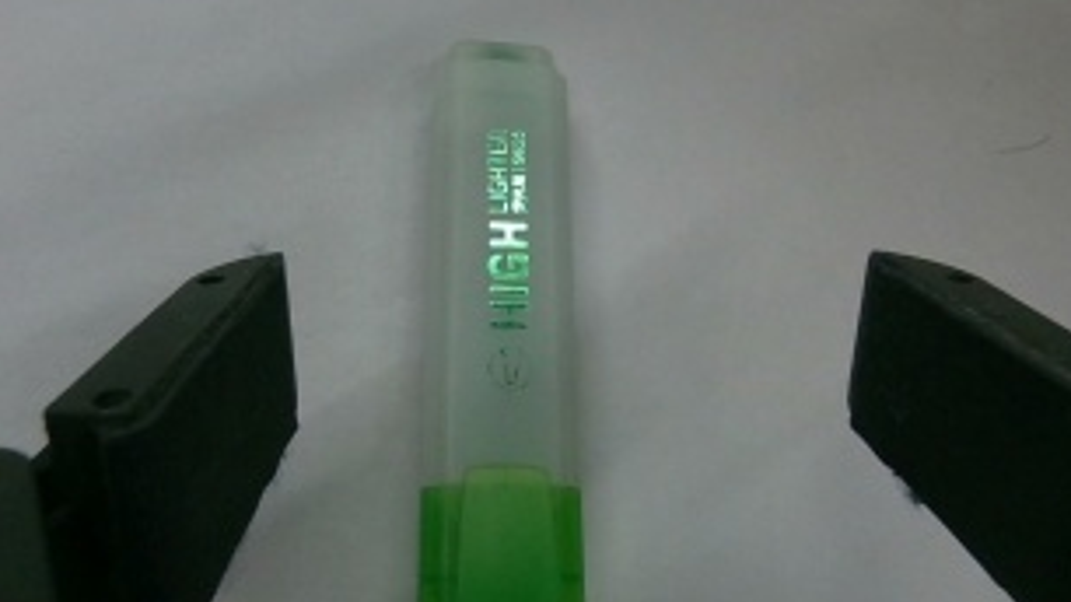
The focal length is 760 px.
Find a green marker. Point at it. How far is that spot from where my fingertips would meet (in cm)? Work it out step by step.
Where the fingertips would meet: at (579, 292), depth ≈ 11.4 cm
Green marker: at (502, 600), depth ≈ 10.4 cm
Forward = object depth - fingertip depth = 10.4 - 11.4 = -1.0 cm
Right of the fingertips ≈ -1.1 cm
Down from the fingertips ≈ 4.2 cm
Total distance = sqrt(forward^2 + right^2 + down^2) = sqrt((-1.0)^2 + (-1.1)^2 + 4.2^2) = 4.5 cm
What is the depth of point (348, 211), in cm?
14.0
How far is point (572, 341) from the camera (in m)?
0.131
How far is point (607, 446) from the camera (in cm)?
12.8
